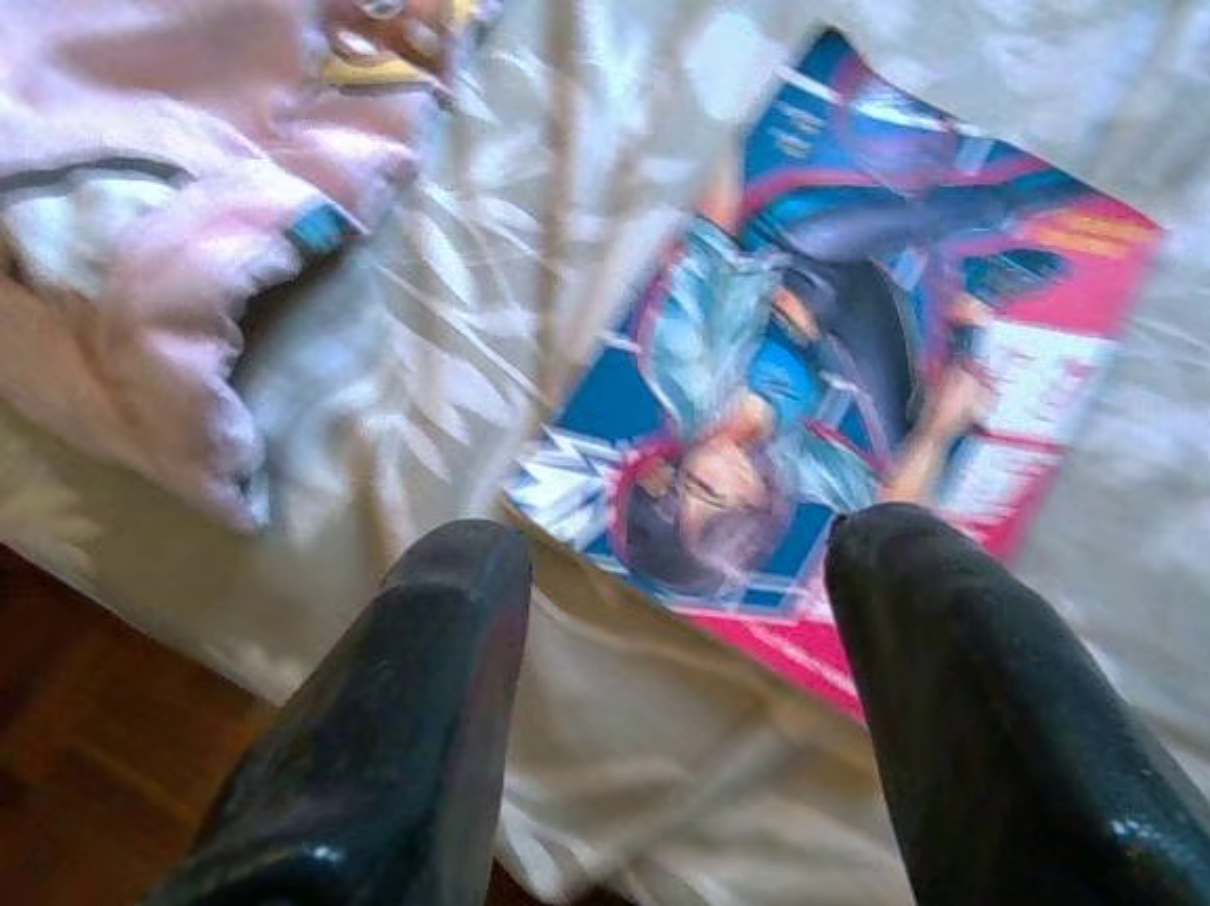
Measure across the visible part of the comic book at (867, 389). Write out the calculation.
True span ≈ 14.8 cm
Opposite edges: (655, 262), (1042, 494)
Span in pixels = √((1042 - 655)² + (494 - 262)²) = 451 px
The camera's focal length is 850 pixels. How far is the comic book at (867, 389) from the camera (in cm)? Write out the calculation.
Depth = focal length × true span / span in pixels = 850 × 14.8 / 451 = 27.9 cm
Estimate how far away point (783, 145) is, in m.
0.289
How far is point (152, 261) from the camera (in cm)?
23.8
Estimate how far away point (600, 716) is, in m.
0.276
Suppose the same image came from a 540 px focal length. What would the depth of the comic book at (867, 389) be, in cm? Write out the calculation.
Depth = focal length × true span / span in pixels = 540 × 14.8 / 451 = 17.7 cm
